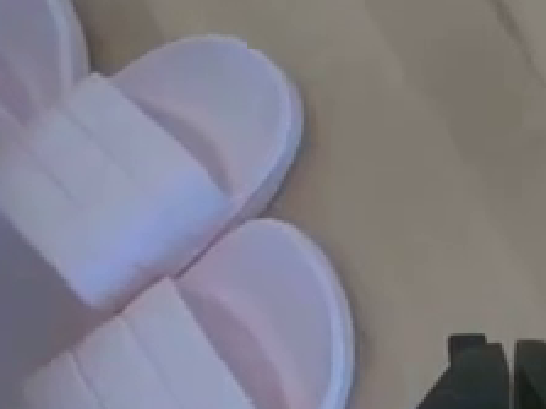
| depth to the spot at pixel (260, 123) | 361 millimetres |
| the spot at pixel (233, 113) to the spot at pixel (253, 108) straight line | 9 millimetres |
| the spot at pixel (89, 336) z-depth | 336 millimetres |
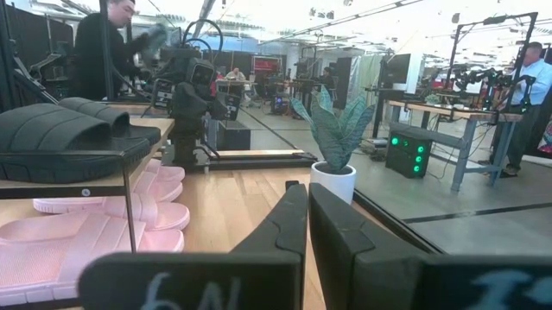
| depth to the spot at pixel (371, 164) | 3667 millimetres |
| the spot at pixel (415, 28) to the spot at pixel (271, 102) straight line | 2534 millimetres |
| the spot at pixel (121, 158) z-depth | 269 millimetres |
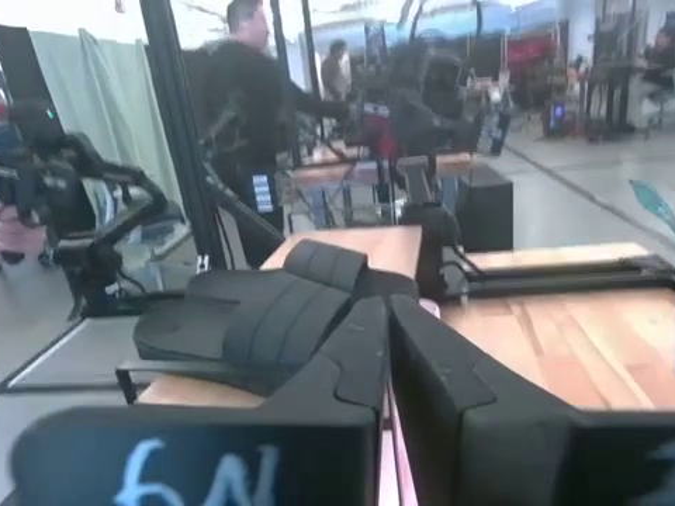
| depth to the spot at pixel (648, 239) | 2650 millimetres |
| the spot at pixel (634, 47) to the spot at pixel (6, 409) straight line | 5539 millimetres |
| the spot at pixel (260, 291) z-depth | 375 millimetres |
